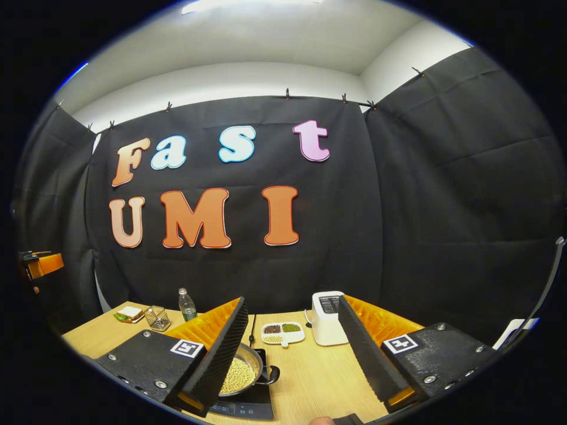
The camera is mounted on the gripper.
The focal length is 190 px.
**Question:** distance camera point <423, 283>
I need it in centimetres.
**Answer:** 66 cm

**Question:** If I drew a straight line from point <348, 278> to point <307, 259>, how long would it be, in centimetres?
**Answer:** 26 cm

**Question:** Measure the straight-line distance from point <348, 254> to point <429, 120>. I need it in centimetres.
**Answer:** 92 cm

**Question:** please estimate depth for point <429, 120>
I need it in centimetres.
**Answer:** 61 cm

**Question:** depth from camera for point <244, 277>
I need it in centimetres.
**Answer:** 86 cm

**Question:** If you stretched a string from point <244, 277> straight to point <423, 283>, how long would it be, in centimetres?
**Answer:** 89 cm

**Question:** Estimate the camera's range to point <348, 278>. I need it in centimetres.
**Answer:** 91 cm

